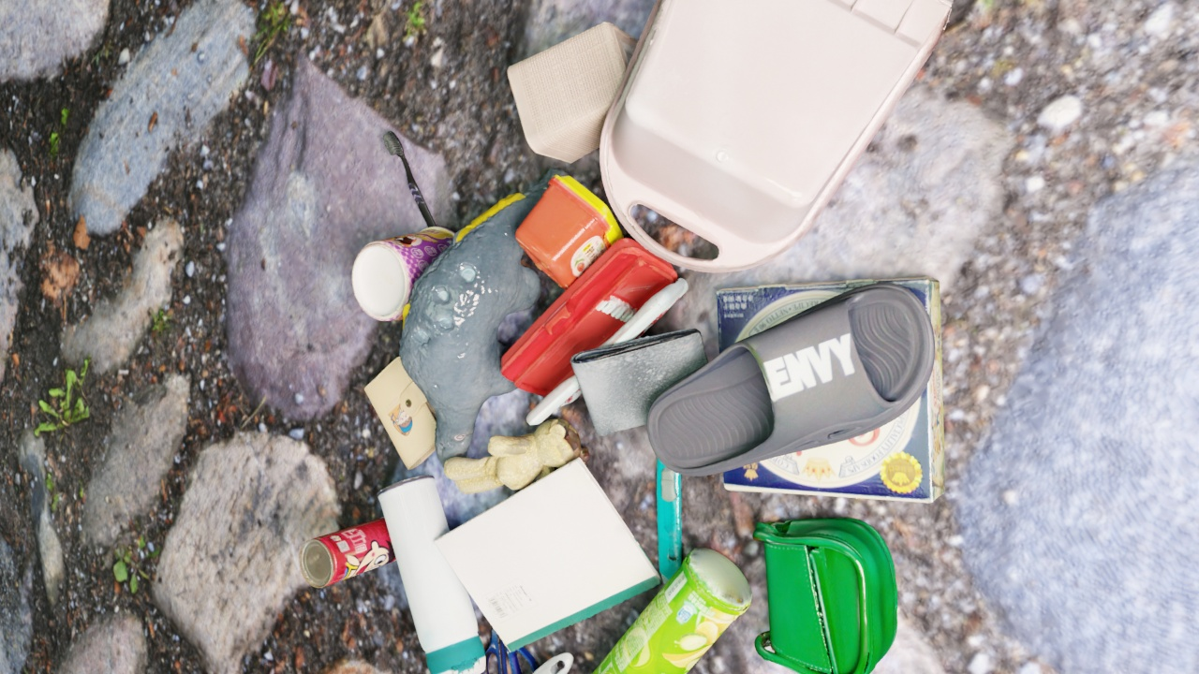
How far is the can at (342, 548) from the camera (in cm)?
97.6
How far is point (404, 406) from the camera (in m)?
0.99
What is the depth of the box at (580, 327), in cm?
82.2
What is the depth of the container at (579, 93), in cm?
81.8
